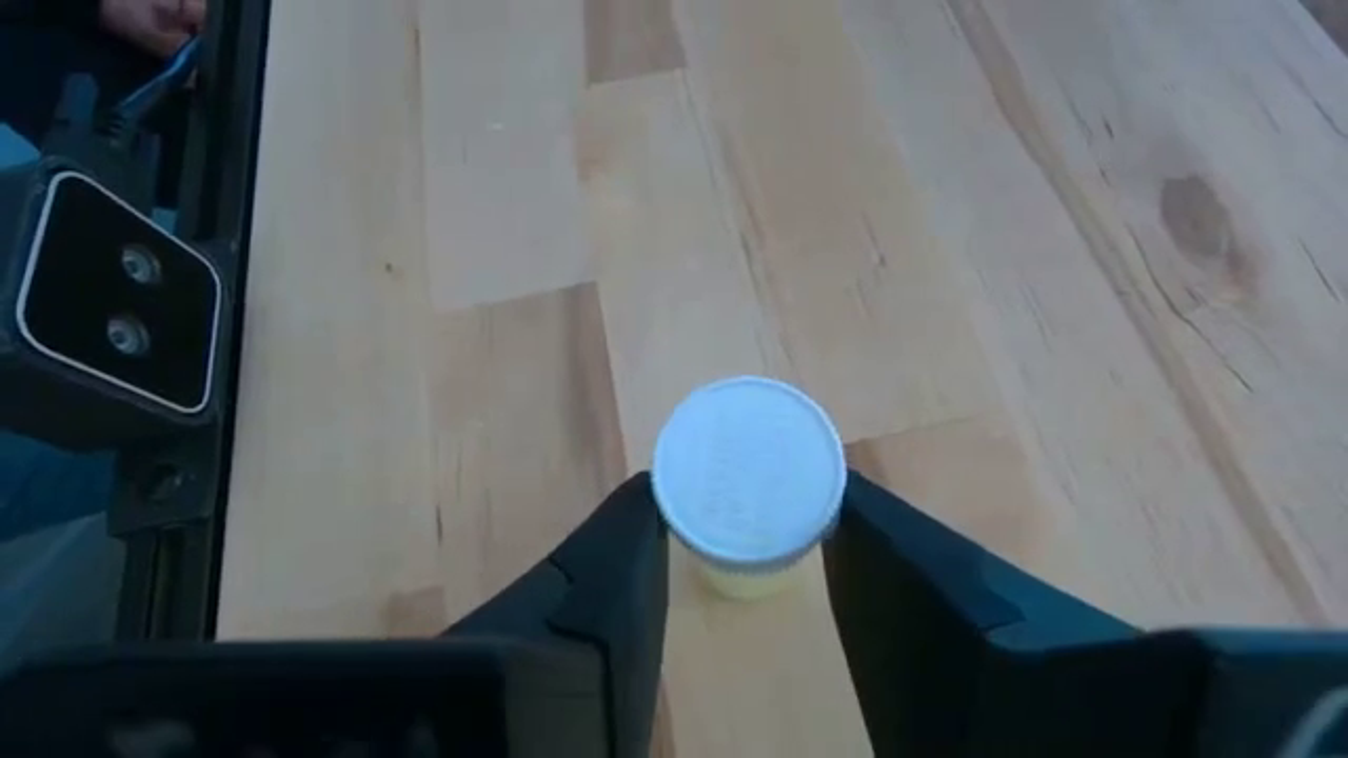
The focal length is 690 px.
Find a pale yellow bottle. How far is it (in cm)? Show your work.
Location: (746, 483)
Endpoints: (676, 406), (816, 546)
Apparent span = √((816 - 676)² + (546 - 406)²) = 198 px
Actual span ≈ 2.6 cm
Distance = focal length × actual span / apparent span = 690 × 2.6 / 198 = 9.1 cm
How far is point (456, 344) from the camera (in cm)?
17.3
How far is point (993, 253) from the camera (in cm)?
17.4
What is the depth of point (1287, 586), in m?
0.138
